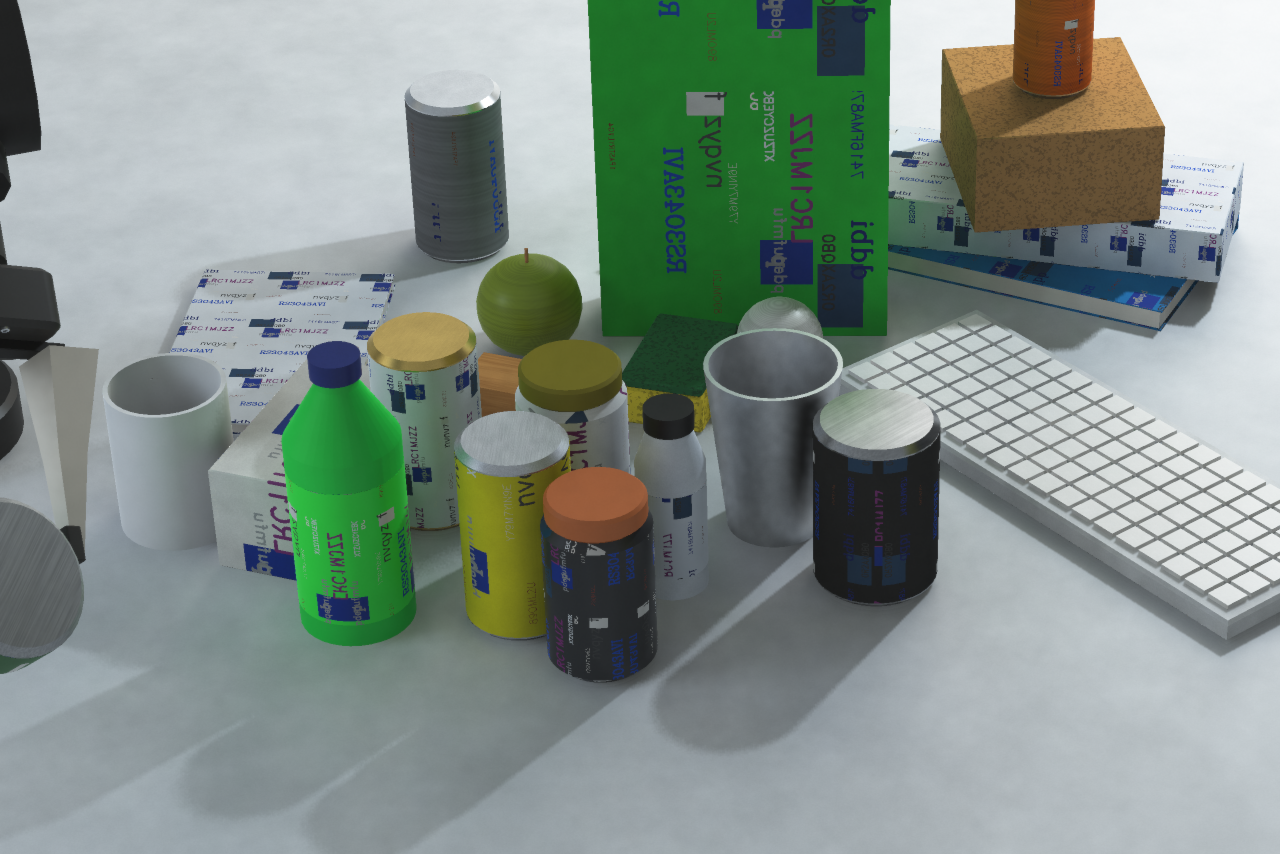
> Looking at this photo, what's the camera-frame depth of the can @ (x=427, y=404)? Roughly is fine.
1.9 m.
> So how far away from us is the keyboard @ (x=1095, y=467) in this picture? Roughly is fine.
2.0 m.
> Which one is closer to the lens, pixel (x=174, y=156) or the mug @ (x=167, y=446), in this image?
The mug @ (x=167, y=446).
